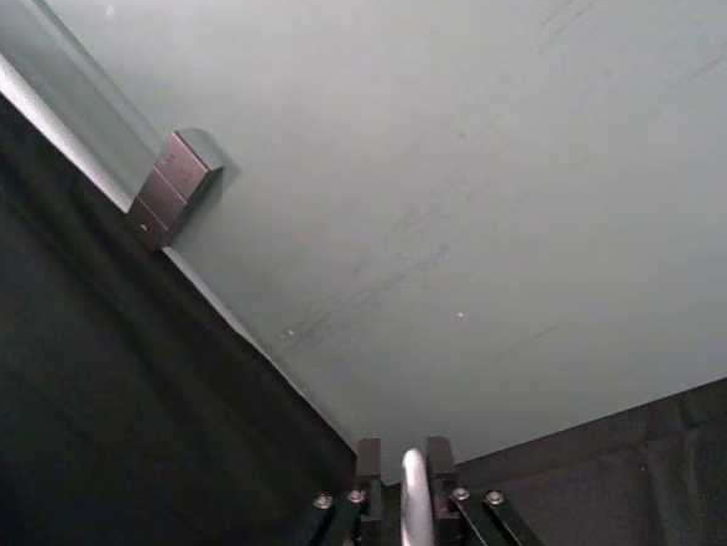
Can you tell if the spot at pixel (543, 498) is closer to the camera than the spot at pixel (444, 256)? Reply YES or NO.
=> YES
nearer the camera? the spot at pixel (496, 279) or the spot at pixel (548, 502)
=> spot at pixel (548, 502)
Estimate the distance between the camera and the spot at pixel (161, 462). Use centimeters. Leave out the unit.
=> 90.7
